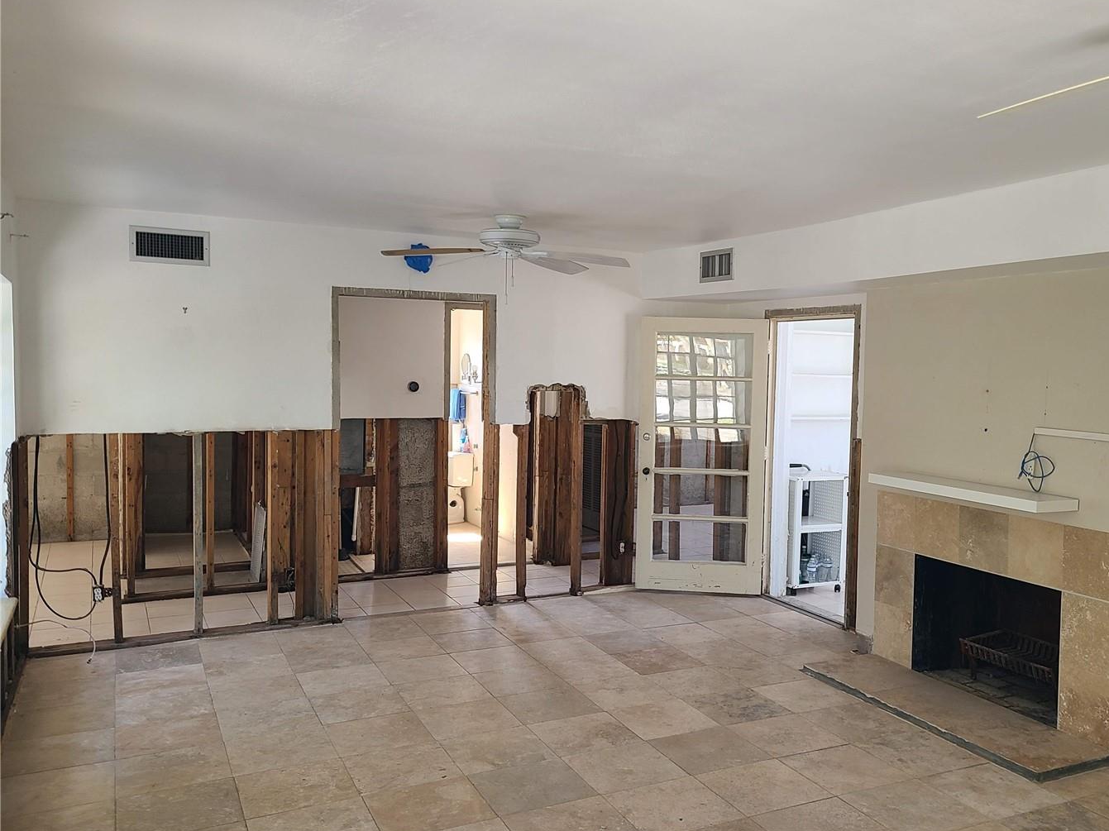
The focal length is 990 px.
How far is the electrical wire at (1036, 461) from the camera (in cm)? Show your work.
Opposite edges: (1036, 433), (1018, 478)
True size: about 23.3 cm
Apparent size = sqrt((1036 - 1018)^2 + (478 - 433)^2) = 48 px
Distance = focal length * true size / apparent size = 990 * 23.3 / 48 = 480.6 cm
